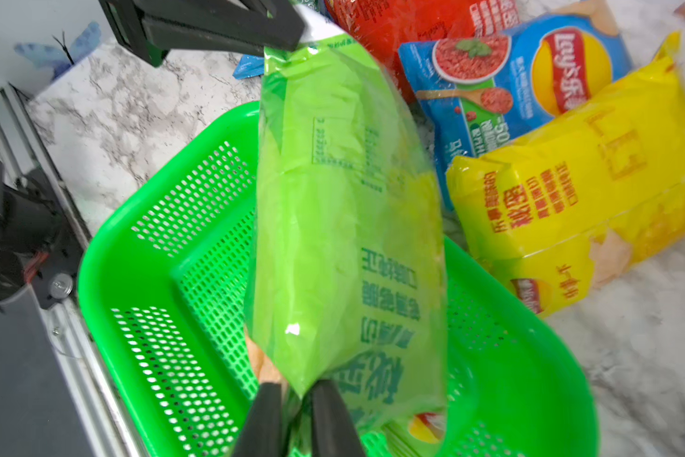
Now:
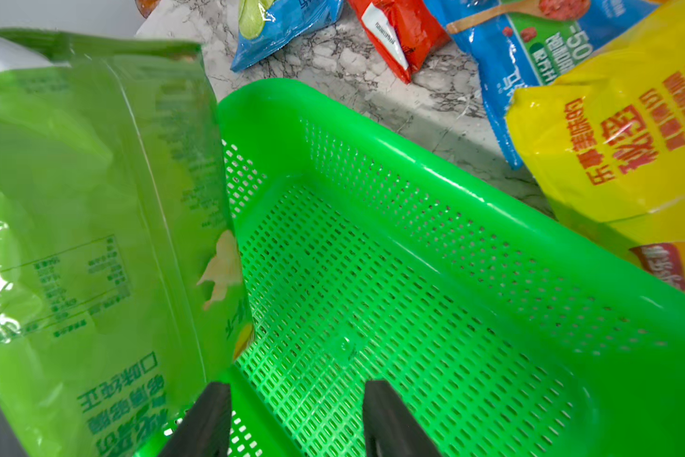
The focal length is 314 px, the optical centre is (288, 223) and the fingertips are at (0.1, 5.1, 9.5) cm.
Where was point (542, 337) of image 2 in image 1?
[449, 336]
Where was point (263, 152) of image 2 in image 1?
[257, 158]
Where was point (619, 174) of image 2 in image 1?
[510, 228]
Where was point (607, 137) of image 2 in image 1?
[506, 202]
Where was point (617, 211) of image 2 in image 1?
[506, 253]
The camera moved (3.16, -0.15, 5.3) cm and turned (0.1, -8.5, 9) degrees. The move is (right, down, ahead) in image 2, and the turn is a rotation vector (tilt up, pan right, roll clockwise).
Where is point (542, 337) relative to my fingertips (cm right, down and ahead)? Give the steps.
Match in image 1: (449, 336)
Lens distortion: small, but non-square pixels can throw off triangulation
Depth ≈ 21.2 cm
Right of the camera ≈ 17.2 cm
Down from the camera ≈ 7.2 cm
From the fingertips = (right, down, depth) - fingertips = (17.2, 7.2, 21.2) - (0.1, 5.1, 9.5) = (17.1, 2.1, 11.7) cm
Is that point where the fingertips would close? no
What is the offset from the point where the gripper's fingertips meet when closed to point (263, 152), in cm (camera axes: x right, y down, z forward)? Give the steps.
Match in image 1: (257, 158)
Lens distortion: small
Corrected for the turn = (257, 158) rotated by (-0.1, 8.5, -9) degrees = (294, 161)
Disparity in x = 294 - 263 = 31 px
Pixels from centre = 294 - 288 = 6 px
Depth = (focal length × move right - pixels from centre × move ahead) / disparity = (314 × 3.16 - 6 × 5.3) / 31 = (992.24 - 31.8) / 31 = 960.44 / 31 = 31.0 cm
Right of the camera ≈ -2.4 cm
Down from the camera ≈ -6.5 cm
From the fingertips = (right, down, depth) - fingertips = (-2.4, -6.5, 31.0) - (0.1, 5.1, 9.5) = (-2.5, -11.6, 21.5) cm
Is that point where the fingertips would close? no
